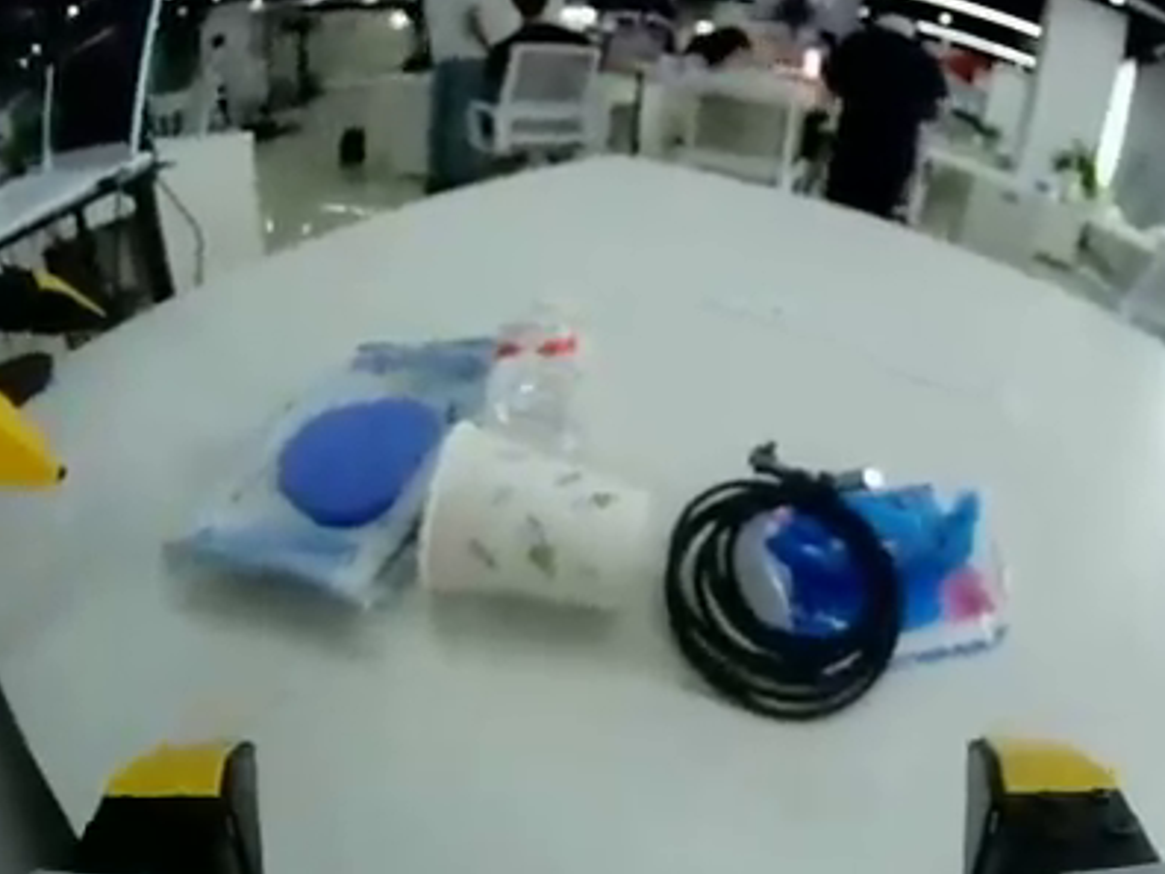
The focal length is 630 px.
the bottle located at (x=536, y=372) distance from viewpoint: 31.1 cm
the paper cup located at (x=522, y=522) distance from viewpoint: 22.3 cm
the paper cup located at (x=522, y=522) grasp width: 5.4 cm
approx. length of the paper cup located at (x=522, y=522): 8.1 cm
